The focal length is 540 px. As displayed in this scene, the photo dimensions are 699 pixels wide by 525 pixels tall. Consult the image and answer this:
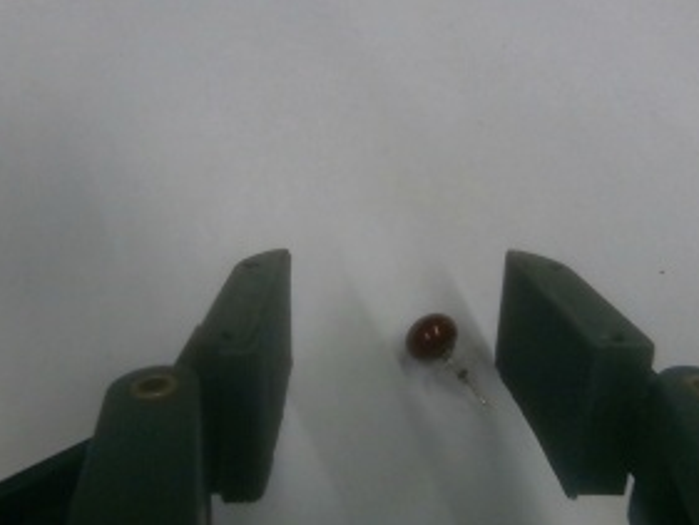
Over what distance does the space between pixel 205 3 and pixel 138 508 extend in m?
0.16

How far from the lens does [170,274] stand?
0.12 m

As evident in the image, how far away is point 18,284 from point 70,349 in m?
0.02

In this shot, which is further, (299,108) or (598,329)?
(299,108)

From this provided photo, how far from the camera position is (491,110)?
0.15m

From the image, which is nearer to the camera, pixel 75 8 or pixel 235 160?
pixel 235 160

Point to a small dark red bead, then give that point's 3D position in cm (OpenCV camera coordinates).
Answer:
[431, 337], at (1.7, 1.6, 11.5)

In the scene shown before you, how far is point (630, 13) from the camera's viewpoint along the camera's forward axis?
0.576 ft

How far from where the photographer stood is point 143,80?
6.02 inches

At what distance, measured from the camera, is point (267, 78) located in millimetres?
155

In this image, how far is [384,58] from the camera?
6.33 inches

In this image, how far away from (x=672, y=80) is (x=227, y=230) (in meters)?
0.14

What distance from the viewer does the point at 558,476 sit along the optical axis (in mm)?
77

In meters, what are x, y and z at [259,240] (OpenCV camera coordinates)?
(-0.022, -0.005, 0.130)

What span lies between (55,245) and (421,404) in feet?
0.30

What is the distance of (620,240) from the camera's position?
13.5 cm

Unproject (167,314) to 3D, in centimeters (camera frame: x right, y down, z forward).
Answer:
(-4.1, 1.2, 12.1)

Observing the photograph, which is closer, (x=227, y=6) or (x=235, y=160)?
(x=235, y=160)
